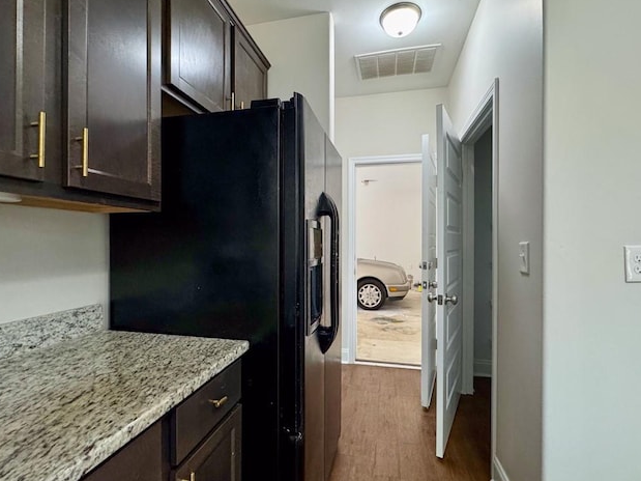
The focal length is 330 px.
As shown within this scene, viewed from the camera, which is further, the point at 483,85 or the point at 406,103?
the point at 406,103

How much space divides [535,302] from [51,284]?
1.76 metres

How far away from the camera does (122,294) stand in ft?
4.22

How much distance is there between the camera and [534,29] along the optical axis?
1.26m

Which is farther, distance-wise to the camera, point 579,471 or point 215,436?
point 579,471

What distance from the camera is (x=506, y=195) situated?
1.62 m

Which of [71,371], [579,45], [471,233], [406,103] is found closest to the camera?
[71,371]

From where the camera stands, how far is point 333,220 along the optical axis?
1.50 metres

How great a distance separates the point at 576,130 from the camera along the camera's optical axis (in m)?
1.15

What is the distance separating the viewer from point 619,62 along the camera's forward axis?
3.72 ft

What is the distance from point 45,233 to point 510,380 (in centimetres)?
200

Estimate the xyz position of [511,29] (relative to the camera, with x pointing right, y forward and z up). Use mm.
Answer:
(884, 1530, 977)

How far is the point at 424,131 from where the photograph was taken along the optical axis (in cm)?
317

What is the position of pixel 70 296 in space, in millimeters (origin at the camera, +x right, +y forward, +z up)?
(-907, 1192, -205)

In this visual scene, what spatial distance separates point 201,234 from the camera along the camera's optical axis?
1.19 meters

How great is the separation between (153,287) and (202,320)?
0.23m

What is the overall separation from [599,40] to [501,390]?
154 cm

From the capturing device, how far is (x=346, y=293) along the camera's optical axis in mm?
3208

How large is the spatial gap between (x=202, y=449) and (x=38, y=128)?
892 mm

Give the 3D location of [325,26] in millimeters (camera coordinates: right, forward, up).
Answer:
(34, 2167, 1406)

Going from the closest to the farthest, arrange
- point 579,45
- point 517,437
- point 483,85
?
point 579,45, point 517,437, point 483,85

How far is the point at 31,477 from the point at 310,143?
1.13m

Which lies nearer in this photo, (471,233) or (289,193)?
(289,193)
